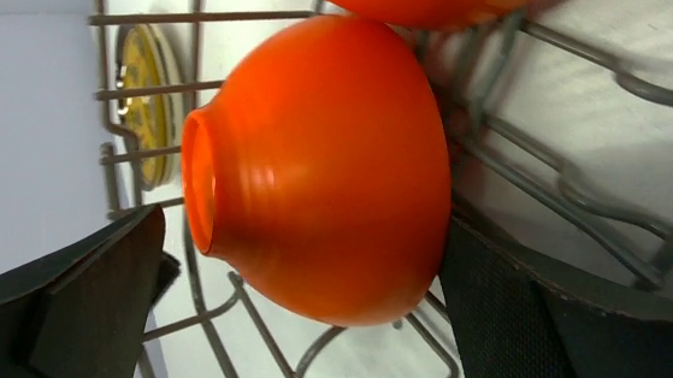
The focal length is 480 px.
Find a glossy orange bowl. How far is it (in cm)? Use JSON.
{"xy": [316, 155], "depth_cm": 11.2}
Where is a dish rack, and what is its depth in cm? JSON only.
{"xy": [468, 89], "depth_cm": 14.4}
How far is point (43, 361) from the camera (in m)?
0.079
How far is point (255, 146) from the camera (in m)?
0.116
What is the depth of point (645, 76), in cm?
10.4
